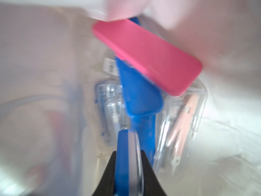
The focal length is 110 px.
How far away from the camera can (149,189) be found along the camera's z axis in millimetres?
61

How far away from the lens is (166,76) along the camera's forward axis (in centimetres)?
12.0

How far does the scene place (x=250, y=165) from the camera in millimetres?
122

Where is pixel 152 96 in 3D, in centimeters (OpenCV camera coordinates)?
(2.7, -0.2, 13.6)

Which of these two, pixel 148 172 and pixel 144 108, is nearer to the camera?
pixel 148 172

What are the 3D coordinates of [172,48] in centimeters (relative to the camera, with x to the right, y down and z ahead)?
(4.6, -5.1, 12.4)

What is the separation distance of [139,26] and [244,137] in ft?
0.514

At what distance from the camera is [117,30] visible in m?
0.130

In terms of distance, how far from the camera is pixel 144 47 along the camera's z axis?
0.126 m

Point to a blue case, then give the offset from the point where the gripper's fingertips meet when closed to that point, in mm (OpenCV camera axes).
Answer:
[139, 91], offset (15, -57, 41)

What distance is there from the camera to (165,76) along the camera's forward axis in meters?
0.120

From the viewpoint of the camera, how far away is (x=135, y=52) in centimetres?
12.5

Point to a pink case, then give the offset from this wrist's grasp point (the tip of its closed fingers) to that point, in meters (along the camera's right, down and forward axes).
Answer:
(147, 55), offset (0.024, -0.094, 0.029)

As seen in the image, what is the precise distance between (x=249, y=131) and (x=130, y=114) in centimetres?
11.8

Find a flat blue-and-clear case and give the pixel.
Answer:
[127, 144]

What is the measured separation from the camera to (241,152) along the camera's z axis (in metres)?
0.124

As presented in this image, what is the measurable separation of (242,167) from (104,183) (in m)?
0.153

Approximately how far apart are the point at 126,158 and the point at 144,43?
11.1 cm
